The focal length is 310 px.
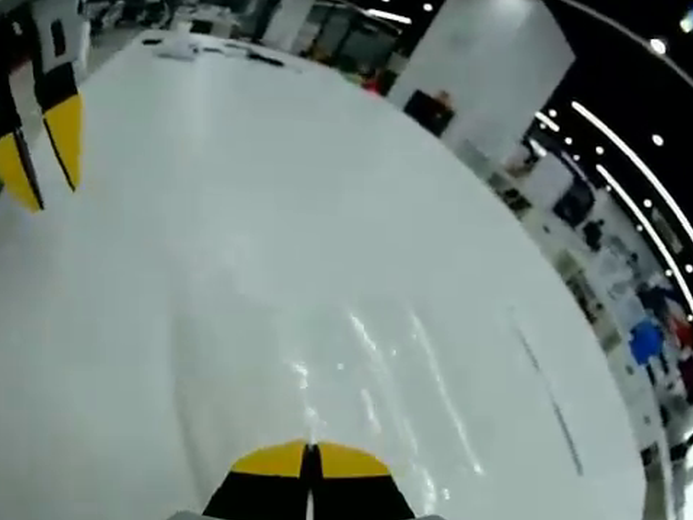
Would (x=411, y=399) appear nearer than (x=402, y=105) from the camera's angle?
Yes

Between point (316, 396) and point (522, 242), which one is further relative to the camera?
point (522, 242)

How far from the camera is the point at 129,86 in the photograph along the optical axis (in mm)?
348

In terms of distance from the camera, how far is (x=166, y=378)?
0.433ft

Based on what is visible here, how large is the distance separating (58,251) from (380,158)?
527 mm

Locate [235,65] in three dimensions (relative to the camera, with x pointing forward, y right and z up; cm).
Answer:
(66.6, -27.5, 53.5)

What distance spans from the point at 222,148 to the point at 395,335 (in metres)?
0.276

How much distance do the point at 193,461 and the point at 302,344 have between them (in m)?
0.104

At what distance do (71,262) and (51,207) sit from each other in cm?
6.8

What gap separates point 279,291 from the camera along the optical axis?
0.216 meters

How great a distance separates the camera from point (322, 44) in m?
3.680

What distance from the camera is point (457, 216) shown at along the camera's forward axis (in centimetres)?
55.8

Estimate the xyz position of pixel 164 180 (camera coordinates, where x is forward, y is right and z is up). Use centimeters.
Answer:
(23.6, -16.2, 7.7)

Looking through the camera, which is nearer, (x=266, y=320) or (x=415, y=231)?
(x=266, y=320)

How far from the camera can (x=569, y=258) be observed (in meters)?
1.914

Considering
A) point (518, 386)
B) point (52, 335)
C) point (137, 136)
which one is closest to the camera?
point (52, 335)

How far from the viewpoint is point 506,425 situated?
242mm

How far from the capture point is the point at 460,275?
1.267ft

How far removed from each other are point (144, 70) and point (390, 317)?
0.633 m

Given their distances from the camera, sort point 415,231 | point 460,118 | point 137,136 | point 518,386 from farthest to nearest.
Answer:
point 460,118 > point 415,231 > point 518,386 > point 137,136

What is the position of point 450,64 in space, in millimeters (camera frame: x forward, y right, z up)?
(2087, 913, 1648)

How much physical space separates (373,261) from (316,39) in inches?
184.34

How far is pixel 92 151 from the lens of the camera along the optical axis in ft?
0.700
